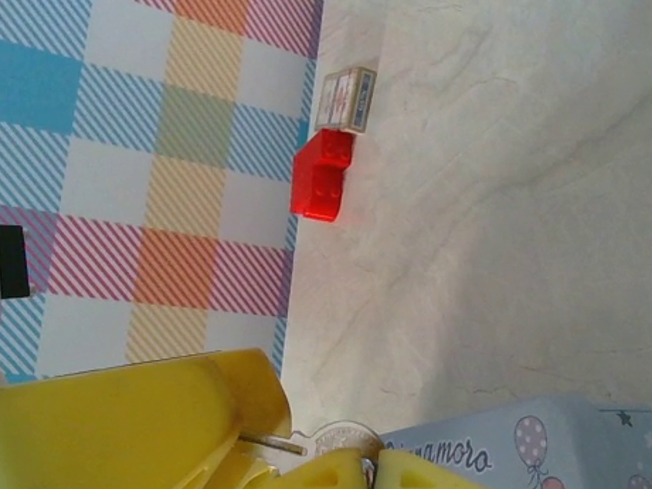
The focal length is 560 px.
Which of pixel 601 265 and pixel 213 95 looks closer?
pixel 601 265

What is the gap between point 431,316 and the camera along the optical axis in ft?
1.248

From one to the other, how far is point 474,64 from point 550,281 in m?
0.172

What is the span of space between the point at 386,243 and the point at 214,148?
32.7cm

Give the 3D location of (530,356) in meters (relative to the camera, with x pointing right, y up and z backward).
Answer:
(0.110, -0.060, -0.291)

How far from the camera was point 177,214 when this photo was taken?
673 mm

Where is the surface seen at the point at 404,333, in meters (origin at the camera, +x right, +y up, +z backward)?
(0.059, -0.066, -0.408)

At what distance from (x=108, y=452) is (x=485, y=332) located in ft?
0.883

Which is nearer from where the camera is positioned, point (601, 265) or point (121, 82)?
point (601, 265)

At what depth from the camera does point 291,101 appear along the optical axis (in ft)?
2.445

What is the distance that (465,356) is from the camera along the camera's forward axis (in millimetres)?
340

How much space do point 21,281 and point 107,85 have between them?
0.547m

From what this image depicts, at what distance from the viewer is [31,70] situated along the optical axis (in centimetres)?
62.5

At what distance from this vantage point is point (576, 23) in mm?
298

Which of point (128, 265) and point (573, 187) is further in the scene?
point (128, 265)

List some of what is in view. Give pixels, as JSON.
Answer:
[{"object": "key", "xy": [338, 437]}]

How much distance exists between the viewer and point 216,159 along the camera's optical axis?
0.697 meters

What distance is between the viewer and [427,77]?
17.12 inches
